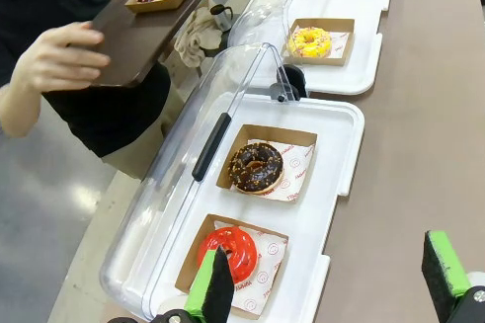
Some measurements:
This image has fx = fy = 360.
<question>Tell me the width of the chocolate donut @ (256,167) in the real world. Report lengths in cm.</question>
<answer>9.1 centimetres.</answer>
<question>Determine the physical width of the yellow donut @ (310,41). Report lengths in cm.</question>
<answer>8.8 centimetres.</answer>
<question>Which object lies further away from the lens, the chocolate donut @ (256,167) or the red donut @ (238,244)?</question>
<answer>The chocolate donut.</answer>
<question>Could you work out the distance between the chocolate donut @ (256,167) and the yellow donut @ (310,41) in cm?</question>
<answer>31.7 centimetres.</answer>
